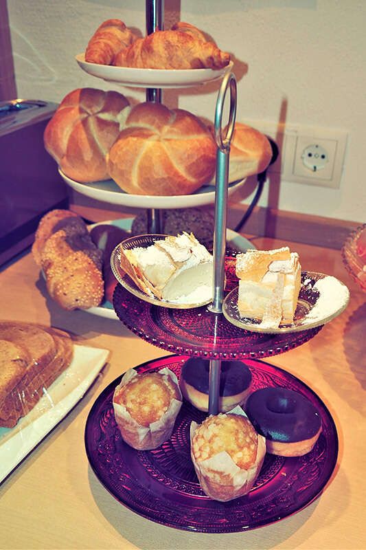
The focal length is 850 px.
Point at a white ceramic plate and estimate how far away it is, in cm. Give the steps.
Position in the image: (146, 200)
Opposite edges: (65, 182), (241, 186)
Span in the image = √((241 - 65)² + (186 - 182)²) = 176 px
Real span ≈ 21.6 cm
Distance = focal length × real span / span in the image = 850 × 21.6 / 176 = 104.3 cm
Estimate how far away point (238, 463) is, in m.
0.830
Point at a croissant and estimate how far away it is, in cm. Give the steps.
Position in the image: (172, 52)
Opposite edges: (118, 52), (228, 53)
Span in the image = √((228 - 118)² + (53 - 52)²) = 110 px
Real span ≈ 12.6 cm
Distance = focal length × real span / span in the image = 850 × 12.6 / 110 = 97.4 cm
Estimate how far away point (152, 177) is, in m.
1.038
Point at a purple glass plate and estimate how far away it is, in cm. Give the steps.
Position in the image: (176, 473)
Opposite edges: (89, 458), (332, 471)
Span in the image = √((332 - 89)² + (471 - 458)²) = 243 px
Real span ≈ 24.9 cm
Distance = focal length × real span / span in the image = 850 × 24.9 / 243 = 87.1 cm
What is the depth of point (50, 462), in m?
0.920
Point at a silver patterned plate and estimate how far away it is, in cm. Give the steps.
Position in the image: (307, 308)
Opposite edges: (228, 320), (349, 294)
Span in the image = √((349 - 228)² + (320 - 294)²) = 124 px
Real span ≈ 12.1 cm
Distance = focal length × real span / span in the image = 850 × 12.1 / 124 = 82.9 cm
